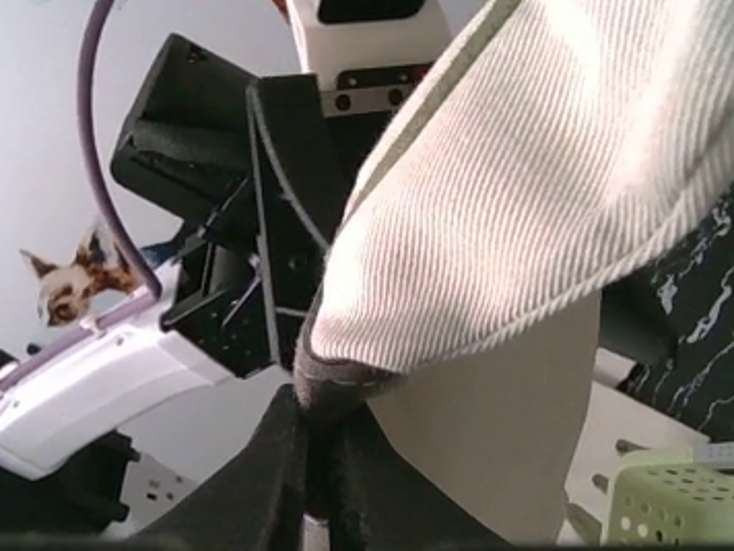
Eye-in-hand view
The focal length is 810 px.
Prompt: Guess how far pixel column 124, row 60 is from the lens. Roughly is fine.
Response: 77 centimeters

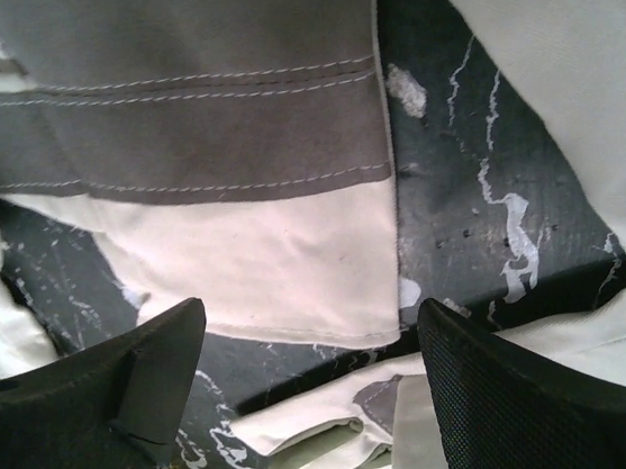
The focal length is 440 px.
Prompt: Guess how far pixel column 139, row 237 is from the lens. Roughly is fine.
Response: 17 centimeters

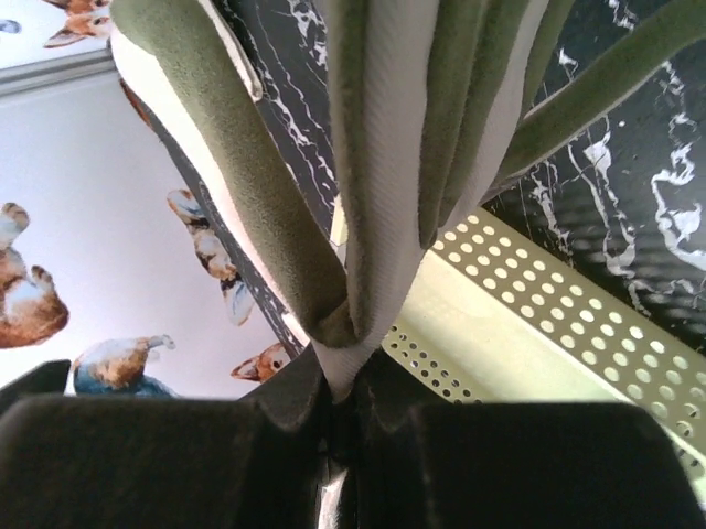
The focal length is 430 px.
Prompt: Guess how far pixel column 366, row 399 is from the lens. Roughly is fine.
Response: 8 centimeters

